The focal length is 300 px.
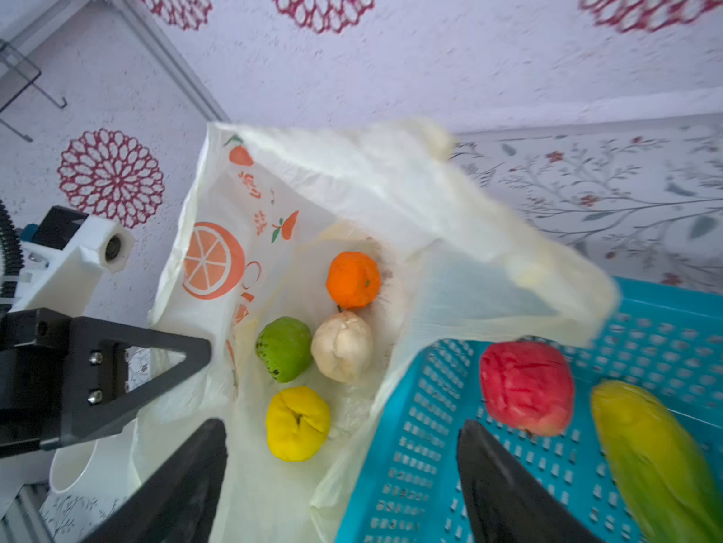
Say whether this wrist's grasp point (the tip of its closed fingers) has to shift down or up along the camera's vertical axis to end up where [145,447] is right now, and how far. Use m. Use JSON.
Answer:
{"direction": "down", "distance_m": 0.055}

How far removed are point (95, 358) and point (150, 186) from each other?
54.2 centimetres

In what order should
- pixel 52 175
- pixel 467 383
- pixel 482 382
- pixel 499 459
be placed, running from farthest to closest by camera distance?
pixel 52 175 > pixel 467 383 > pixel 482 382 > pixel 499 459

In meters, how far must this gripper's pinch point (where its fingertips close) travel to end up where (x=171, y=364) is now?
0.161

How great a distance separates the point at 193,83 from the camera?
611 mm

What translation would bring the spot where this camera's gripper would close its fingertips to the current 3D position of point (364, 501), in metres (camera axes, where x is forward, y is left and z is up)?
(0.118, -0.008, -0.100)

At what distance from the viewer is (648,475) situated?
0.209m

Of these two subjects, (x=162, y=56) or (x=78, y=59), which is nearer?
(x=78, y=59)

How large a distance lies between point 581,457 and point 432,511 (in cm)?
13.0

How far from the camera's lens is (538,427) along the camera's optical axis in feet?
0.780

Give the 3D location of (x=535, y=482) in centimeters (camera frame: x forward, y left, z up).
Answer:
(7.2, -3.9, -4.4)

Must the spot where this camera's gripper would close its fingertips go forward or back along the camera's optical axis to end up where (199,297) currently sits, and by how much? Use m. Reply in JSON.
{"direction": "forward", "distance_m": 0.117}

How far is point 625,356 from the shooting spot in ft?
0.809

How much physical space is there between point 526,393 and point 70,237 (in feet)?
1.158

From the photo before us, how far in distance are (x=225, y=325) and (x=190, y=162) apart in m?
0.584

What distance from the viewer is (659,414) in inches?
8.78

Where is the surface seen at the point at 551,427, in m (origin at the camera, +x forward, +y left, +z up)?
(0.236, -0.139, -0.108)

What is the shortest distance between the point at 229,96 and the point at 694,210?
0.742 metres

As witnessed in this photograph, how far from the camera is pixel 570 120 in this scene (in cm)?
43.5

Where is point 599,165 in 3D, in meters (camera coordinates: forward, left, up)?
(0.374, -0.280, 0.118)

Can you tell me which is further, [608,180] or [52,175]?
[52,175]

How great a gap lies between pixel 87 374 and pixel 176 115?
623mm

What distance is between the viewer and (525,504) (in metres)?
0.066

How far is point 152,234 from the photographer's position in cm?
60.4

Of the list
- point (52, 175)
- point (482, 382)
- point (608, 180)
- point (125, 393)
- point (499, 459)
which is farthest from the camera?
point (52, 175)

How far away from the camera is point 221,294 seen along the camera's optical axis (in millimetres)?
220

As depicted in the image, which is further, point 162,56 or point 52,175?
point 162,56
